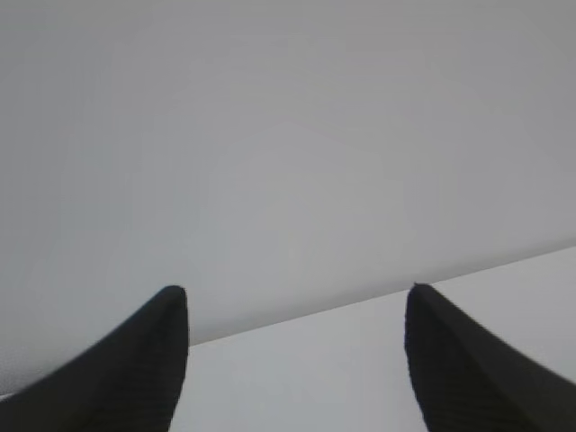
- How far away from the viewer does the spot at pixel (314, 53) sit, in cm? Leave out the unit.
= 42.5
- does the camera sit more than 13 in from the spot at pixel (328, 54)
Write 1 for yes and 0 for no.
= 1
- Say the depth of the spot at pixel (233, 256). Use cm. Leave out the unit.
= 51.1
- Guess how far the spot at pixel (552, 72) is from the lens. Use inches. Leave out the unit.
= 19.9
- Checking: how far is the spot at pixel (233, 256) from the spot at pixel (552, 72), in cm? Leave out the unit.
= 41.9
